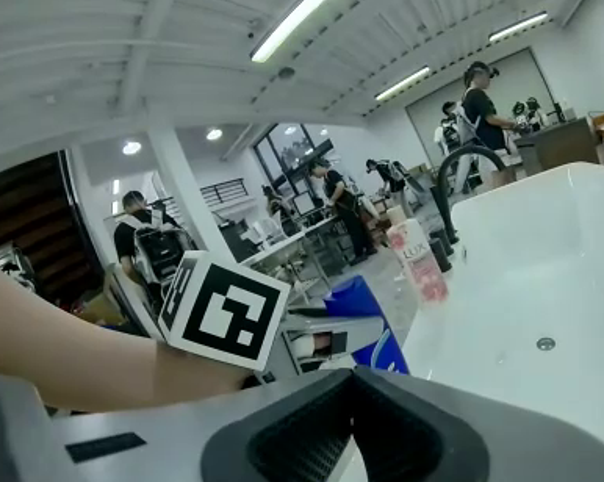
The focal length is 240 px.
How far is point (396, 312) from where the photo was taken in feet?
4.954

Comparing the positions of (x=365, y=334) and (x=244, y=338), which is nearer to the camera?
(x=244, y=338)

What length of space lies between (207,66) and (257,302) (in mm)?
3056

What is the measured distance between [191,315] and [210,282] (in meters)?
0.024

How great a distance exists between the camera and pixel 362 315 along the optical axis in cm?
23.8

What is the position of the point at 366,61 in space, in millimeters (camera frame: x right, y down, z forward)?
(945, -3024, 3339)

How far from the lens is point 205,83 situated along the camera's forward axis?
2544mm

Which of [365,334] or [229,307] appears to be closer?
[229,307]

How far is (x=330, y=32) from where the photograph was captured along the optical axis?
7.620ft

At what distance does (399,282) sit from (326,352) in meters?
1.951

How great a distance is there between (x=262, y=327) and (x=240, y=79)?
341.3cm

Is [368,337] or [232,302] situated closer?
[232,302]

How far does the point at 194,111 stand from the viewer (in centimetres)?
275.8

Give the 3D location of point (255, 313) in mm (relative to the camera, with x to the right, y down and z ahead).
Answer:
(-32, 49, 158)

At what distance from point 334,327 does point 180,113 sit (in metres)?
3.264

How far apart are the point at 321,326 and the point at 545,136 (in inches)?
82.46

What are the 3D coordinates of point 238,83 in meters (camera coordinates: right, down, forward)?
(-0.885, -2.010, 2.807)

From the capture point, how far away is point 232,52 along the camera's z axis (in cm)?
222.0

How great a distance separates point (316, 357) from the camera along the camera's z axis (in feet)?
0.631

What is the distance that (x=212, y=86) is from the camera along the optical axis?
264.4 centimetres

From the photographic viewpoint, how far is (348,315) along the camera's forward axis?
0.790 ft
